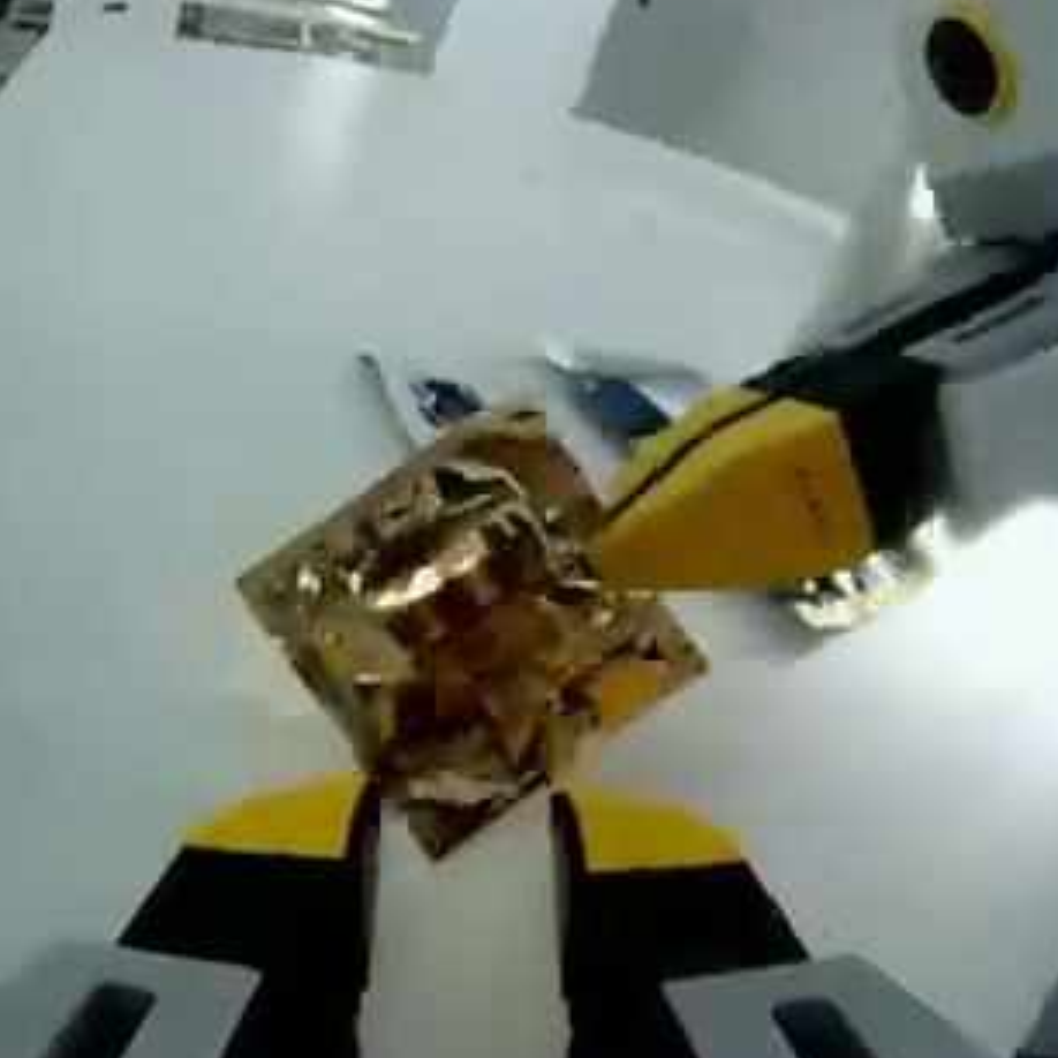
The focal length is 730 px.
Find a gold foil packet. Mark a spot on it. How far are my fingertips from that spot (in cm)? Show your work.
Where the fingertips would meet: at (455, 737), depth ≈ 12.4 cm
Gold foil packet: at (440, 610), depth ≈ 11.7 cm
Forward = object depth - fingertip depth = 11.7 - 12.4 = -0.7 cm
Right of the fingertips ≈ -0.2 cm
Down from the fingertips ≈ -2.5 cm
Total distance = √(forward² + right² + down²) = √((-0.7)² + (-0.2)² + (-2.5)²) = 2.6 cm
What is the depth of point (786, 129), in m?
2.464
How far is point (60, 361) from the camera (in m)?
0.201
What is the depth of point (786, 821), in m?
0.142
